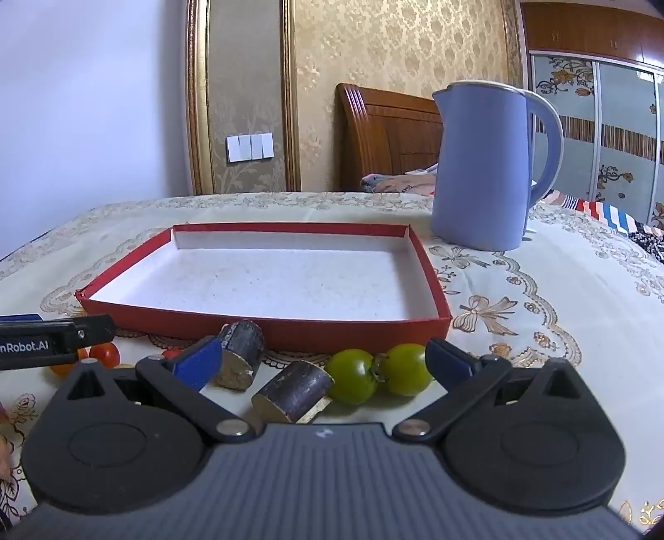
What's the as-the-crow-flies distance from the red box at (266, 328) to the surface at (484, 339)? [mm]
169 millimetres
I need to know which of the light blue kettle at (486, 166) and the red box at (266, 328) is farther from the camera.
the light blue kettle
Order the red tomato at (104, 354) and the surface at (507, 381) by distance to the camera: which is closest?
the surface at (507, 381)
